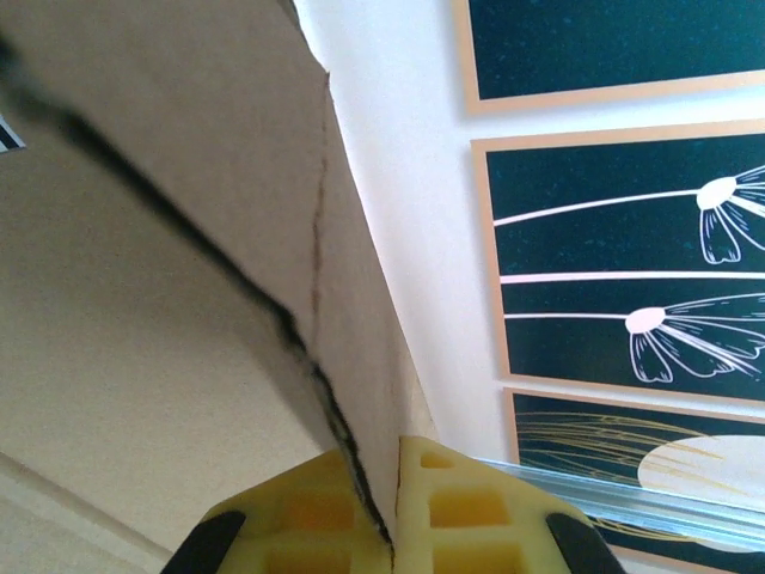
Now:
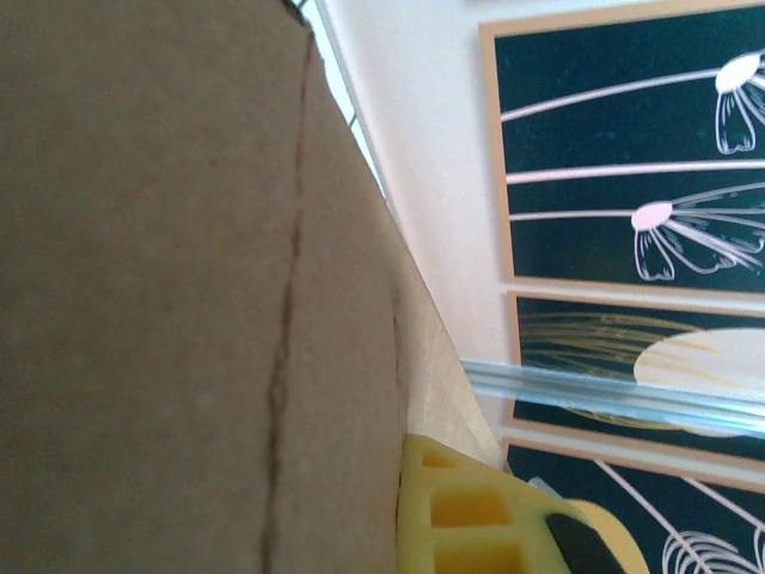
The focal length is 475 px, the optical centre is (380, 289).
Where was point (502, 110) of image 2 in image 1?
[495, 217]
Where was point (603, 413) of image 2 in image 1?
[607, 519]
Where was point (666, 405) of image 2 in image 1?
[674, 514]
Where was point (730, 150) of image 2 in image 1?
[717, 261]
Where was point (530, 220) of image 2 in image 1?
[525, 319]
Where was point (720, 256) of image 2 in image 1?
[717, 361]
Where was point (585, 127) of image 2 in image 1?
[575, 235]
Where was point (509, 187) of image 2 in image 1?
[503, 287]
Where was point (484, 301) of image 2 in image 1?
[480, 397]
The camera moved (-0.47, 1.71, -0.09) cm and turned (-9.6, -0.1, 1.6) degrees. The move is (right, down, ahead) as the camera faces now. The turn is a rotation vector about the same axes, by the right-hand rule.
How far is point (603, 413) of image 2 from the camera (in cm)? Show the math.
Same point in image 1: (607, 519)
Lens distortion: small
Corrected for the turn = (607, 519) rotated by (9.6, 0.1, -1.6) degrees = (599, 422)
Parallax in y = 422 - 413 = 9 px, too small to triangulate
Estimated depth ≈ 74.4 cm
